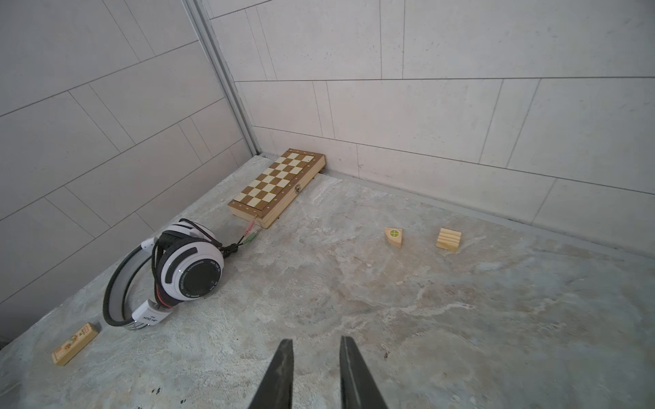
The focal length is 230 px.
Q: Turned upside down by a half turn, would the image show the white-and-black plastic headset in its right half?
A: yes
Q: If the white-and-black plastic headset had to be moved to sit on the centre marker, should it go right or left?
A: right
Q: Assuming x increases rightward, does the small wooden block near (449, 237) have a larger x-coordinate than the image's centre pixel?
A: yes
